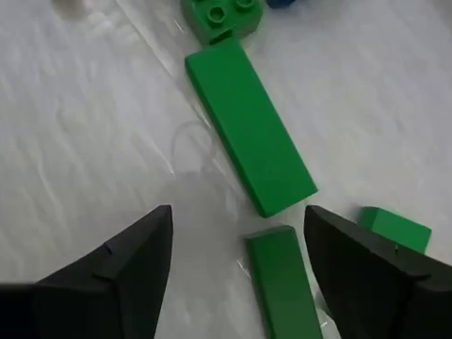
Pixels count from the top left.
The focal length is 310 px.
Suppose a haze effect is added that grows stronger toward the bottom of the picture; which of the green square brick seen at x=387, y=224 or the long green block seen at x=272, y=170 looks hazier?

The green square brick

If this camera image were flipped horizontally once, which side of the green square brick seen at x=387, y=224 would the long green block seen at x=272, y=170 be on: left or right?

Right

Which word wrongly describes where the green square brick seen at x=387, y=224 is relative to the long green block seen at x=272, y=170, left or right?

Left

